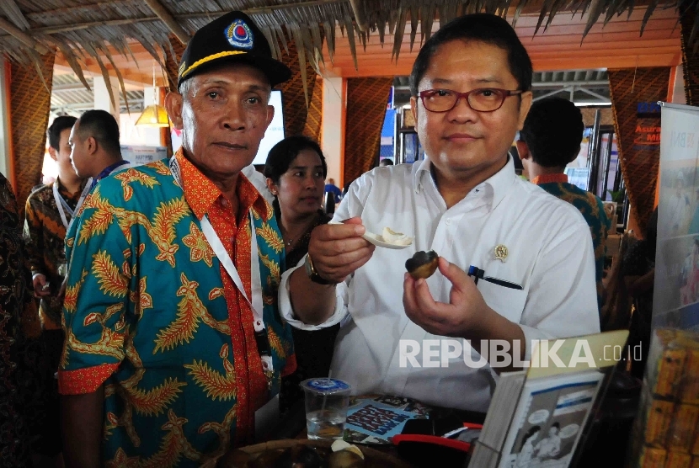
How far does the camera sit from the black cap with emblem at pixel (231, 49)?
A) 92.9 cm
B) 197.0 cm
A
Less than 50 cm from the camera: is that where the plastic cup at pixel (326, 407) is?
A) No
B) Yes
A
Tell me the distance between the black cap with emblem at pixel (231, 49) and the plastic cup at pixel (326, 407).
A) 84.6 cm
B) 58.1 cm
B
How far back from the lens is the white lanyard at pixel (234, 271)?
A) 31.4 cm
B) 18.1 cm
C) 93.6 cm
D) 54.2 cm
C
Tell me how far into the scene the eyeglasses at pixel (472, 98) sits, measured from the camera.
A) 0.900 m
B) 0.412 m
A
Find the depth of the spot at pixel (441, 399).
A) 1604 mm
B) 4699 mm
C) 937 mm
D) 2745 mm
C
